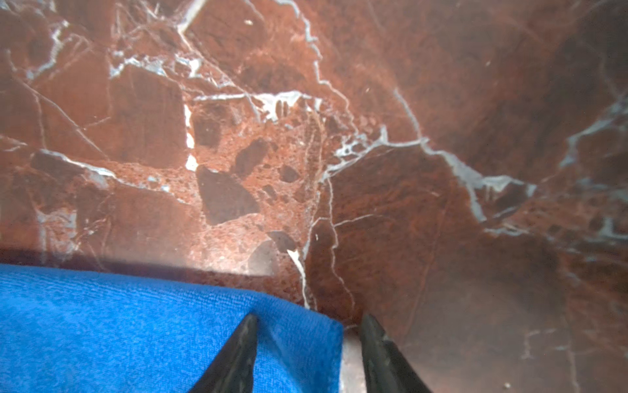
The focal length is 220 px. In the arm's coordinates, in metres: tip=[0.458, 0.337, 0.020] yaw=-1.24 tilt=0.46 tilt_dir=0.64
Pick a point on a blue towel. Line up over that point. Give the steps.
Blue towel: at (96, 332)
Going straight down, the gripper lands at: (303, 324)
Error right in the image: about -0.101 m
Error up in the image: about -0.010 m
Image right, in the arm's axes = (cos(yaw), sin(yaw)) = (cos(-1.24), sin(-1.24)) = (0.325, -0.946)
Image up, in the arm's axes = (-sin(yaw), cos(yaw)) = (0.946, 0.325)
Move = error right * image right + error up * image up = -0.101 * (0.325, -0.946) + (-0.010) * (0.946, 0.325) = (-0.042, 0.092) m
Goal = tip + move = (0.458, 0.337) + (-0.042, 0.092) = (0.416, 0.429) m
Distance to move = sqrt((-0.042)^2 + 0.092^2) = 0.101 m
Lined up before moving (within 0.02 m)? 0.101 >= 0.02, so no
